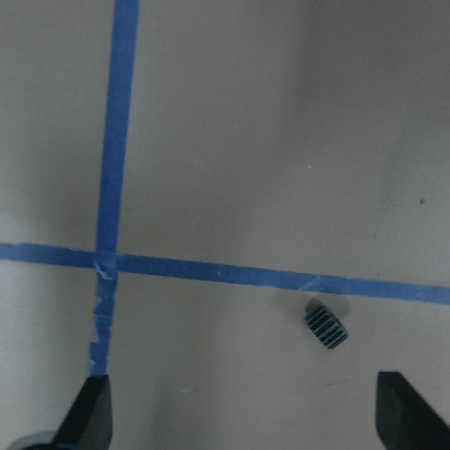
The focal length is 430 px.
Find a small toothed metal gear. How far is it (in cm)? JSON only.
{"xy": [323, 323], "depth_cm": 22.9}
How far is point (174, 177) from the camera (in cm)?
20.3
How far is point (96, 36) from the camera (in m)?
0.181
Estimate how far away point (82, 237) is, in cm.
20.9
